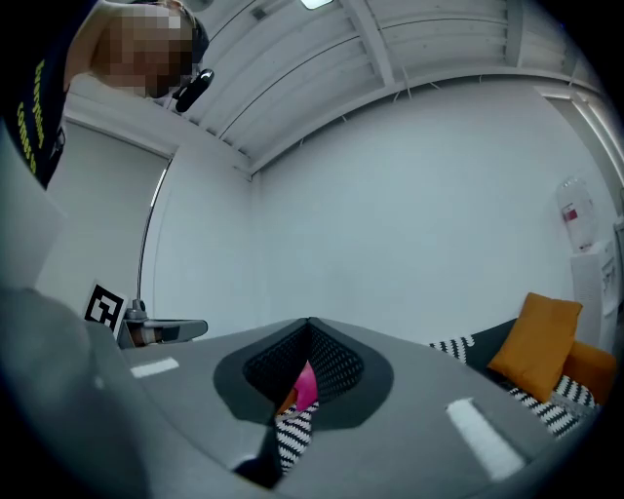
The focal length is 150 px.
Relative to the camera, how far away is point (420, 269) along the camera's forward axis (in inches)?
30.50

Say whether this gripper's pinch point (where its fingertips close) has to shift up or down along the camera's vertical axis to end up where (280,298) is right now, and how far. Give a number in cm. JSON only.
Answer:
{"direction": "down", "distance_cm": 42.6}

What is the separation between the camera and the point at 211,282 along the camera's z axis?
1.123 m

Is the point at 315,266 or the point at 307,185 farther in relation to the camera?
the point at 307,185

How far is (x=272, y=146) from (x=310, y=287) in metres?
1.631

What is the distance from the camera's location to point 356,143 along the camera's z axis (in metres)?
1.165

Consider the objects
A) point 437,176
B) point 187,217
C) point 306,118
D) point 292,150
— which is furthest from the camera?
point 292,150

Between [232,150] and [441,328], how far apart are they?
101.70 inches

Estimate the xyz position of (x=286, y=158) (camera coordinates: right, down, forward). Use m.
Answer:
(-0.327, -1.106, 1.654)

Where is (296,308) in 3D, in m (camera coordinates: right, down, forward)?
(-0.133, 0.522, 1.199)

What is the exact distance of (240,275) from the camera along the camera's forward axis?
1390 mm

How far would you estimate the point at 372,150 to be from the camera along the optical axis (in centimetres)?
106.9

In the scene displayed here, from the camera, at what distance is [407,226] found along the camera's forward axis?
0.859 metres

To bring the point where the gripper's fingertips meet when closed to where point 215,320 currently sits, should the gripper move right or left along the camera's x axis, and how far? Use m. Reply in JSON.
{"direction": "left", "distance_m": 0.831}

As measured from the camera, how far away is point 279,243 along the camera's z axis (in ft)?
4.711

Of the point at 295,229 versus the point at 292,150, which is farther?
the point at 292,150

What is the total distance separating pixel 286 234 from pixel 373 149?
1104 mm

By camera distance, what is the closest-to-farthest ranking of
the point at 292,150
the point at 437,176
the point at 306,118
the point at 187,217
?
the point at 437,176, the point at 187,217, the point at 306,118, the point at 292,150

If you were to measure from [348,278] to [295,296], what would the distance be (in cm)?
49.5

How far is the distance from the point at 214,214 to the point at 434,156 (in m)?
1.940

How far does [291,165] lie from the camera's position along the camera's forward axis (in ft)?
5.164

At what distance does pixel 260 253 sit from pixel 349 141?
144.2cm

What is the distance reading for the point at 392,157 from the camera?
97.3cm

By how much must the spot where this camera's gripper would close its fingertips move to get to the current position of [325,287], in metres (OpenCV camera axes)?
(0.103, 0.257, 0.990)

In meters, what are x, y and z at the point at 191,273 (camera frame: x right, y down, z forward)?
(-0.985, 0.213, 0.996)

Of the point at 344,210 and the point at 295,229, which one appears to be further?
the point at 295,229

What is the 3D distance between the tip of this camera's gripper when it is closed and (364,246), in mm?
965
